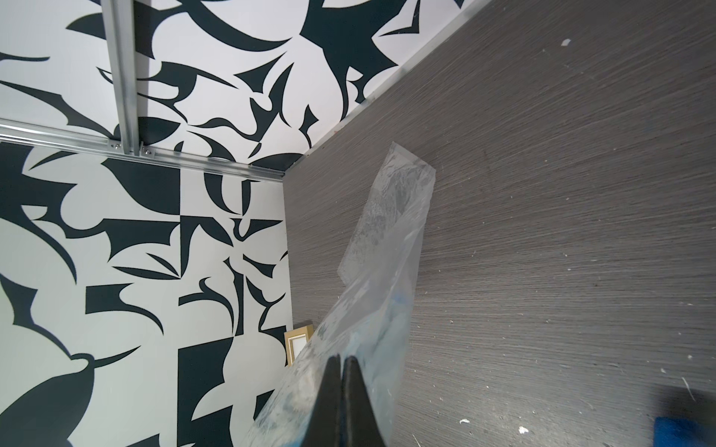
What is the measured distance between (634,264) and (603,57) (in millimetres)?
196

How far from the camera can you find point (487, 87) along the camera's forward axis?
344 millimetres

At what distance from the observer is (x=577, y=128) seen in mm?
270

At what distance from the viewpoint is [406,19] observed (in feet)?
1.310

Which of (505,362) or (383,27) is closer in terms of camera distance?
(505,362)

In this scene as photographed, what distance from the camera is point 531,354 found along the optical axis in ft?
0.972

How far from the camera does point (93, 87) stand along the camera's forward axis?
18.00 inches

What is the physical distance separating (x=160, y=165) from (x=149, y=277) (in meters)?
0.280

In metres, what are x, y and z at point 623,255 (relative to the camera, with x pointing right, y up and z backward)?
(0.268, -0.027, -0.240)

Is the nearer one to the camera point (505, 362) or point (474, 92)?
point (505, 362)

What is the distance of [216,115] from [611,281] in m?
0.703

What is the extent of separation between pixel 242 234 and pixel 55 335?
1.405 ft

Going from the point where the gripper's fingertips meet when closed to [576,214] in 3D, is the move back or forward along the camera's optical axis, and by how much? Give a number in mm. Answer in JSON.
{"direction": "forward", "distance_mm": 173}

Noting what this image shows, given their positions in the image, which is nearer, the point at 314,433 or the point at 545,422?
the point at 314,433

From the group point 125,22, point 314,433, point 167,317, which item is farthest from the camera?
point 167,317

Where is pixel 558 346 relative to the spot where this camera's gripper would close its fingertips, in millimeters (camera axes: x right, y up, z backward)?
(232, -74, -183)

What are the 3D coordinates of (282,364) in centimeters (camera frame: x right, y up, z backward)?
(-19.7, -40.8, -78.8)

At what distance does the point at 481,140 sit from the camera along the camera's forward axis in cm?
34.7

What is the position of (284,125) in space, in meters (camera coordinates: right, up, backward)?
(-0.152, 0.235, -0.630)

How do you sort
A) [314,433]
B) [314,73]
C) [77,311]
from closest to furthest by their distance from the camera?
[314,433], [314,73], [77,311]

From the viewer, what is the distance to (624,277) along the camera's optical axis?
0.240m

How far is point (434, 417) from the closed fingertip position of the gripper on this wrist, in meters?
0.402

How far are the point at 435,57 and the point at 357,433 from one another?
19.03 inches

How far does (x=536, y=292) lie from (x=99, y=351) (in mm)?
822

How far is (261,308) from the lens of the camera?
782 millimetres

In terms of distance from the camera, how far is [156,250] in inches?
25.37

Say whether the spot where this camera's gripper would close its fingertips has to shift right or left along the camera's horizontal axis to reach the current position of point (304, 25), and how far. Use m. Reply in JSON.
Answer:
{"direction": "left", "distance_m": 0.069}
